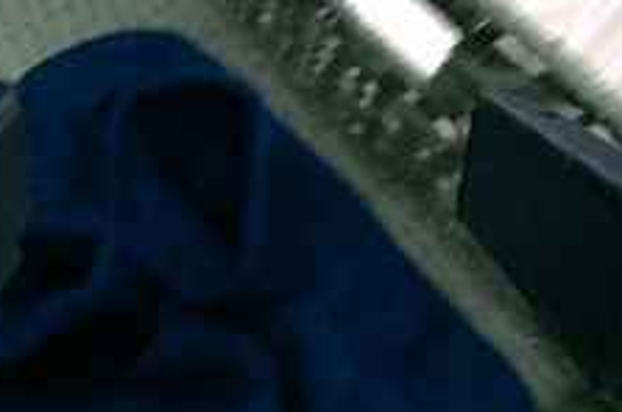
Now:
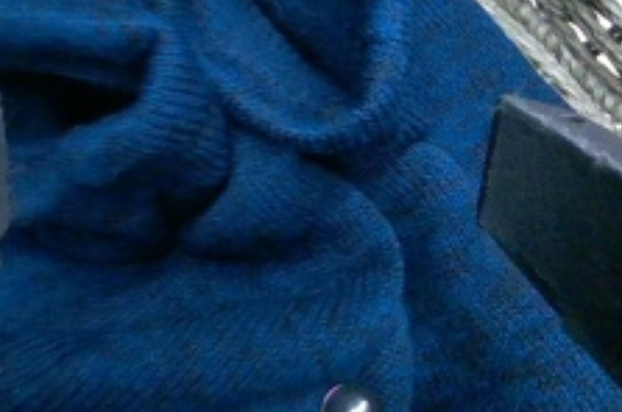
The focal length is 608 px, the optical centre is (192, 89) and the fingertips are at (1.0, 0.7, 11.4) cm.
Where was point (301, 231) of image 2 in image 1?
[206, 368]
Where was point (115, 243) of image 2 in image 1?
[73, 380]
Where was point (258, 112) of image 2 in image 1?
[172, 280]
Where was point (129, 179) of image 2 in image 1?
[81, 332]
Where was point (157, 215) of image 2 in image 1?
[107, 356]
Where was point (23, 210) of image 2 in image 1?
[8, 355]
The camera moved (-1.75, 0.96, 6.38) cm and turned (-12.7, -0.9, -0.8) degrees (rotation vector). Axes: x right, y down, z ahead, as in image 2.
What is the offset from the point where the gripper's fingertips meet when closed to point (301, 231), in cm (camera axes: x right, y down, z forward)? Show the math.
Same point in image 1: (206, 368)
Lens distortion: small
With the camera's turn undone = (206, 368) rotated by (12.7, 0.9, 0.8) degrees = (212, 218)
Shift in x = 212 − 301 = -89 px
Pixels from centre = 212 − 192 = 20 px
Depth = (focal length × move right − pixels from centre × move ahead) / shift = (608 × (-1.75) − 20 × 6.38) / (-89) = (-1064 − 127.6) / (-89) = -1191.6 / (-89) = 13.4 cm
Right of the camera = (x − centre x) × depth / focal length = (301 − 192) × 13.4 / 608 = 2.4 cm
Down from the camera = (y − centre y) × depth / focal length = (231 − 89) × 13.4 / 608 = 3.1 cm
Offset = (right, down, depth) − fingertips = (2.4, 3.1, 13.4) − (1.0, 0.7, 11.4) = (1.4, 2.4, 2.0) cm
If I closed now, would that point be between the fingertips? no
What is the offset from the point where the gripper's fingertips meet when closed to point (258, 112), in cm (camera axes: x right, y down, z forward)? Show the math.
Same point in image 1: (172, 280)
Lens distortion: small
With the camera's turn undone = (172, 280) rotated by (12.7, 0.9, 0.8) degrees = (181, 139)
Shift in x = 181 − 258 = -77 px
Pixels from centre = 181 − 192 = -11 px
Depth = (focal length × move right − pixels from centre × move ahead) / shift = (608 × (-1.75) − (-11) × 6.38) / (-77) = (-1064 − (-70.18)) / (-77) = -993.82 / (-77) = 12.9 cm
Right of the camera = (x − centre x) × depth / focal length = (258 − 192) × 12.9 / 608 = 1.4 cm
Down from the camera = (y − centre y) × depth / focal length = (112 − 89) × 12.9 / 608 = 0.5 cm
Offset = (right, down, depth) − fingertips = (1.4, 0.5, 12.9) − (1.0, 0.7, 11.4) = (0.4, -0.2, 1.5) cm
If I closed now, would that point be between the fingertips? no
